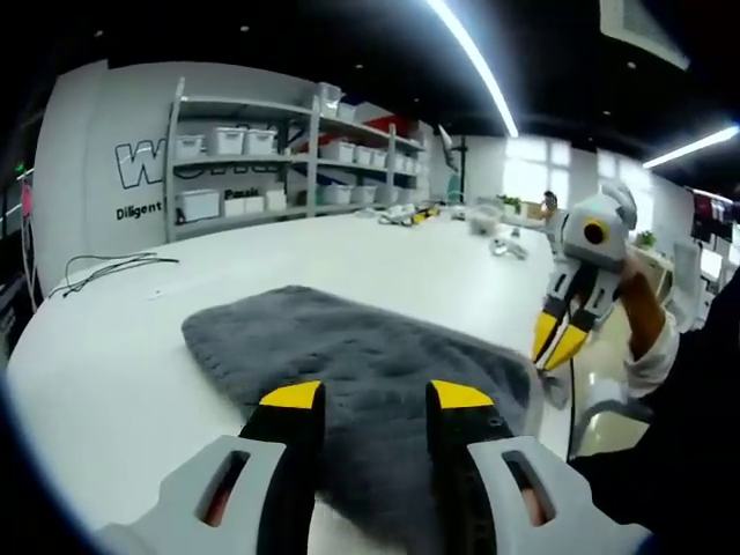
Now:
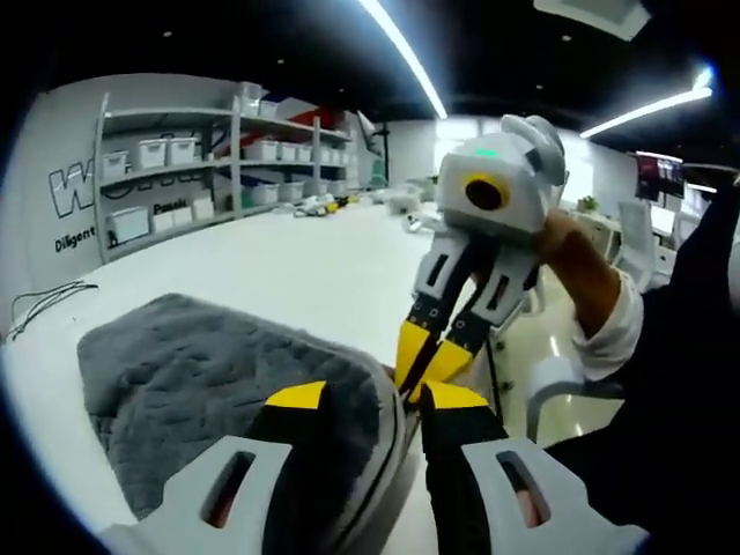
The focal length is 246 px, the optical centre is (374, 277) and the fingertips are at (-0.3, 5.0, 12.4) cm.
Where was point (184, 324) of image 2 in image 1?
[338, 319]
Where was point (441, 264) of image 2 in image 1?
[562, 279]
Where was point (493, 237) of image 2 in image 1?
[594, 264]
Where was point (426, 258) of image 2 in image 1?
[552, 275]
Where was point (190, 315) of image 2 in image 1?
[338, 310]
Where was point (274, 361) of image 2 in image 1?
[445, 357]
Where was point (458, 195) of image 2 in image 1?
[579, 233]
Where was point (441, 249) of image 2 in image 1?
[561, 270]
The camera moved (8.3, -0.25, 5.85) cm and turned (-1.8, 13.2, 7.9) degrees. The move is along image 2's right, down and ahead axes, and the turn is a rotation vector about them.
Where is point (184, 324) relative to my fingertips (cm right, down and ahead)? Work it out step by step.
Same point in image 1: (338, 319)
Lens distortion: too large to triangulate
Depth ≈ 17.7 cm
Right of the camera ≈ -17.8 cm
Down from the camera ≈ 4.4 cm
From the fingertips = (right, down, depth) - fingertips = (-17.8, 4.4, 17.7) - (-0.3, 5.0, 12.4) = (-17.5, -0.6, 5.3) cm
Between the fingers? no
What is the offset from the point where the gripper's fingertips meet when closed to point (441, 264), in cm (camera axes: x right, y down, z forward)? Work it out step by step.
Same point in image 1: (562, 279)
Lens distortion: too large to triangulate
Depth ≈ 17.1 cm
Right of the camera = (x - centre x) * depth / focal length = (441 - 374) * 17.1 / 246 = 4.7 cm
Down from the camera = (y - centre y) * depth / focal length = (264 - 277) * 17.1 / 246 = -0.9 cm
From the fingertips = (right, down, depth) - fingertips = (4.7, -0.9, 17.1) - (-0.3, 5.0, 12.4) = (5.0, -5.9, 4.7) cm
Between the fingers? no
